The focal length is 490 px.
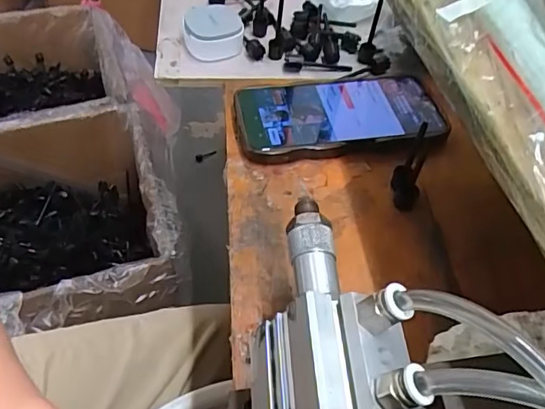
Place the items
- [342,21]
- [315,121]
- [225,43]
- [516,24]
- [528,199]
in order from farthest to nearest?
1. [342,21]
2. [225,43]
3. [315,121]
4. [516,24]
5. [528,199]

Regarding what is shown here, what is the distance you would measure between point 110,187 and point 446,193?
65.0cm

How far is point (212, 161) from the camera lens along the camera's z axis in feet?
4.326

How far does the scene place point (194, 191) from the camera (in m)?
1.403

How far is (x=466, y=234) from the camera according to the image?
365 mm

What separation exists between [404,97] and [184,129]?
1011 millimetres

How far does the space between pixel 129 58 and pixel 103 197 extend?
13.23 inches

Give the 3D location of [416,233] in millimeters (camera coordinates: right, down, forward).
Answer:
(100, 19, 356)

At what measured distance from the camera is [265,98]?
40.7 centimetres

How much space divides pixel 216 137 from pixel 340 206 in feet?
3.368

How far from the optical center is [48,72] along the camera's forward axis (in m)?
0.981

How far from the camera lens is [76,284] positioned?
1.919ft

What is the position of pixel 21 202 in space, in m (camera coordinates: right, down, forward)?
(-0.431, -0.004, 0.819)

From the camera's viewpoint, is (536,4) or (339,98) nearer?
(536,4)

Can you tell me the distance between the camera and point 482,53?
25.1cm

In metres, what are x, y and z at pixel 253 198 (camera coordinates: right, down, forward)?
(-0.014, -0.005, 0.359)

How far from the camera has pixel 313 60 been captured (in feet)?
1.506

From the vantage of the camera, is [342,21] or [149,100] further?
[149,100]

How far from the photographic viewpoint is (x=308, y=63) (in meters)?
0.458

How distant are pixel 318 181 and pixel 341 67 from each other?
0.473 ft

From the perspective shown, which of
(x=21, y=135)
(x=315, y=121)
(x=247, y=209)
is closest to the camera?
(x=247, y=209)

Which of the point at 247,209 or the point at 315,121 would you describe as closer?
the point at 247,209

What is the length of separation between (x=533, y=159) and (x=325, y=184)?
0.176 meters
